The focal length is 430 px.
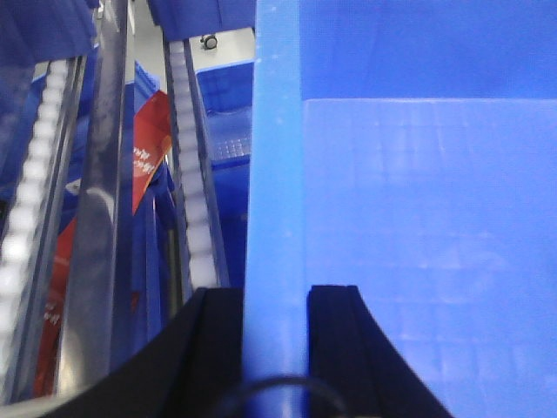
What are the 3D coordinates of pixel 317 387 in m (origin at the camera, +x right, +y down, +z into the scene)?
(0.009, 0.036, 0.081)

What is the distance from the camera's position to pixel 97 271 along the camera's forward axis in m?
0.38

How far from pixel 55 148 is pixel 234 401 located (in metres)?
0.53

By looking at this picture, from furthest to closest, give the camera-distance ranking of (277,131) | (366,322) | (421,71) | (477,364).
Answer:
(421,71) → (477,364) → (277,131) → (366,322)

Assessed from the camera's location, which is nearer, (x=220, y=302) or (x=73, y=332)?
(x=220, y=302)

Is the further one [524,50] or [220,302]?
[524,50]

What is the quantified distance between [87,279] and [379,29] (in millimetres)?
299

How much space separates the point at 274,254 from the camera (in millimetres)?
107

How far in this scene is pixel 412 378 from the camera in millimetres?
77

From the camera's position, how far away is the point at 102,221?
0.41 meters

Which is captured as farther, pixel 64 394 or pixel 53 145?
pixel 53 145

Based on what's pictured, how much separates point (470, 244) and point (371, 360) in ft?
0.73

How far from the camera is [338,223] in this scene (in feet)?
0.96

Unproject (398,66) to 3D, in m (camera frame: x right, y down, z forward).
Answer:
(0.092, -0.087, 0.306)

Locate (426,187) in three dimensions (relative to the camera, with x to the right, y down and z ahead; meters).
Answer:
(0.109, -0.002, 0.299)

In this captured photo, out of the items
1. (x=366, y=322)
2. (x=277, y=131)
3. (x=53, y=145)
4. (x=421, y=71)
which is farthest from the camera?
(x=53, y=145)

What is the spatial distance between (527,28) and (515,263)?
150 mm

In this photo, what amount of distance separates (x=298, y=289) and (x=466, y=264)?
0.20m

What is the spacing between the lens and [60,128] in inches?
22.36

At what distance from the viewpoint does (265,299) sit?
10.5 cm

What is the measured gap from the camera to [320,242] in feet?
0.94

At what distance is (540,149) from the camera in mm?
314

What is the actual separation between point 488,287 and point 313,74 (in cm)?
17.9
